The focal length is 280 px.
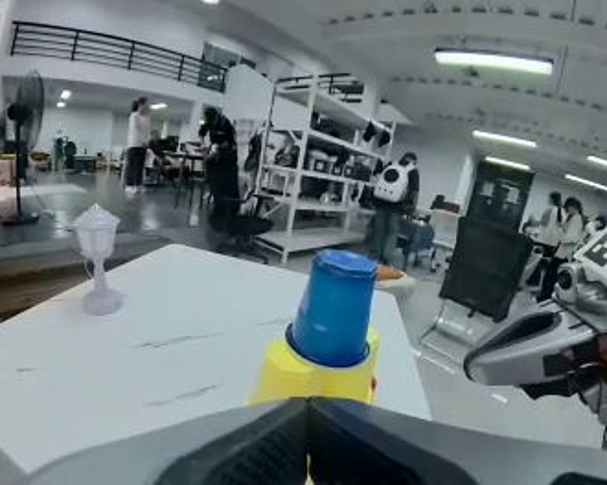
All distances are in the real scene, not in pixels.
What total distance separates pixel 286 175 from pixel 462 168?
363.6 cm

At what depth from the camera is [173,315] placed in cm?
48.3

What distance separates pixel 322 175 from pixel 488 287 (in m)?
2.09

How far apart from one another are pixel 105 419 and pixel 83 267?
2.08 m

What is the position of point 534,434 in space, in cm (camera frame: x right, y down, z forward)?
(134.9, 109.0, 111.0)

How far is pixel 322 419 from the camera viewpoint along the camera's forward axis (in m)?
0.09

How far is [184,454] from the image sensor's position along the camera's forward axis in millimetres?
58

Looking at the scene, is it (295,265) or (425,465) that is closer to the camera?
(425,465)

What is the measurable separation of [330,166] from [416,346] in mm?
2379

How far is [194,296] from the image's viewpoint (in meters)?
0.56

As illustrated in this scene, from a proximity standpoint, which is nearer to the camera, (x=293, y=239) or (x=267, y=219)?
(x=267, y=219)

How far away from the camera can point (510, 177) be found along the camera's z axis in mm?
4451

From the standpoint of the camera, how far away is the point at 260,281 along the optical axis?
0.70m

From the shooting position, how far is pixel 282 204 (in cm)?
317.0

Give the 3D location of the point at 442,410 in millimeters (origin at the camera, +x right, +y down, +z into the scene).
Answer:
(780, 930, 1293)

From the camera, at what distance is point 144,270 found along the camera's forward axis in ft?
2.06

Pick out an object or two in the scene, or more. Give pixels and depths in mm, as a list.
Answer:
- blue cup [332,309]: 195 mm
